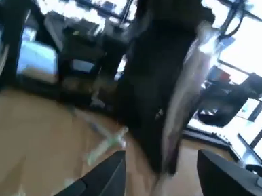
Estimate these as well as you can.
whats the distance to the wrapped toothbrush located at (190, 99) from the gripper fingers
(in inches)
I estimate 3.4 inches.
